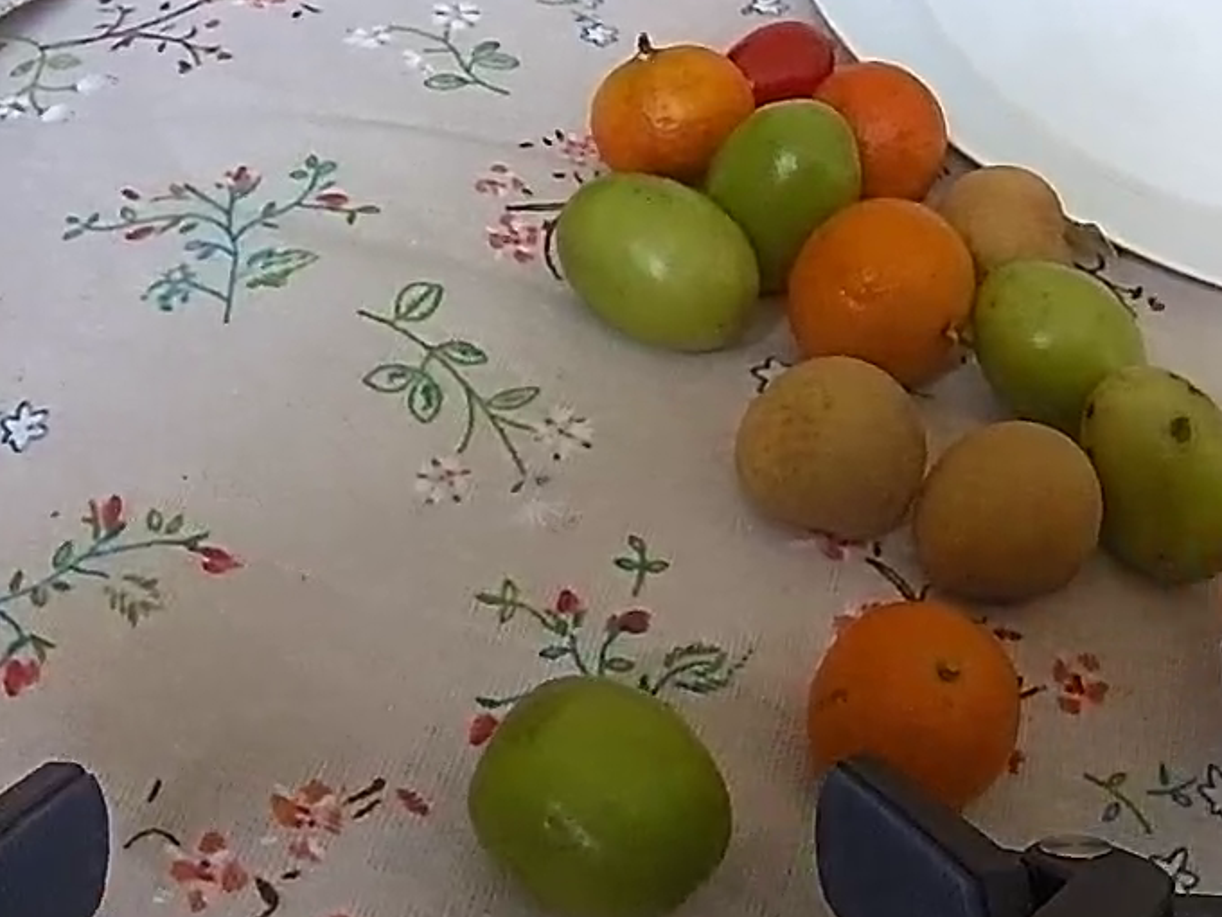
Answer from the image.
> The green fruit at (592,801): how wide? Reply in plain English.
Width-wise, the green fruit at (592,801) comes in at 3.1 cm.
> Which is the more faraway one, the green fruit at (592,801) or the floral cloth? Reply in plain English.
Of the green fruit at (592,801) and the floral cloth, the camera is farther from the floral cloth.
